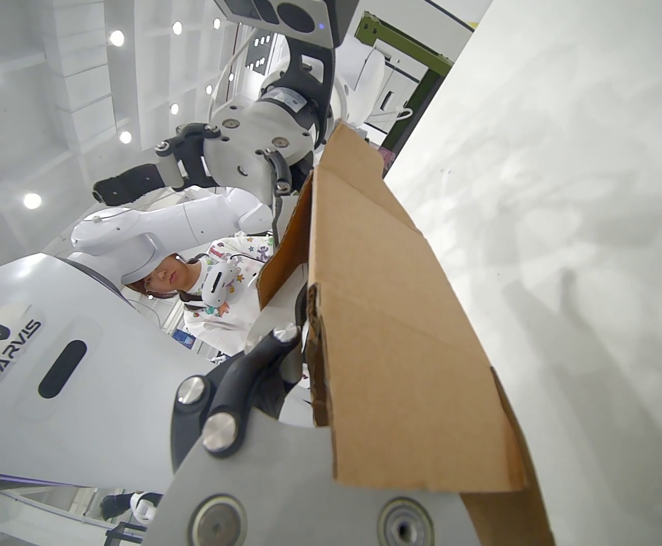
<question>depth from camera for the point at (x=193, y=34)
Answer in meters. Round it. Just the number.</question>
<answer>4.4</answer>
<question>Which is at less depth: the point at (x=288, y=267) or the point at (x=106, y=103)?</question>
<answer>point at (x=288, y=267)</answer>
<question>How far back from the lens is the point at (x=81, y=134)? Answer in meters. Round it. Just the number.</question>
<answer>3.5</answer>
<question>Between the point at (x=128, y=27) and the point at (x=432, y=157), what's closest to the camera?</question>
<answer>point at (x=432, y=157)</answer>
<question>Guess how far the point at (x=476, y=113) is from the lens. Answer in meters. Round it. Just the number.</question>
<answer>0.3</answer>
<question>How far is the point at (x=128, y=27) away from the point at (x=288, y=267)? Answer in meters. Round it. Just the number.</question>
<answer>5.6</answer>
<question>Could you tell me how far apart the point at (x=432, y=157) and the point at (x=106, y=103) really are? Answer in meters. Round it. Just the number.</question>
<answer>5.4</answer>
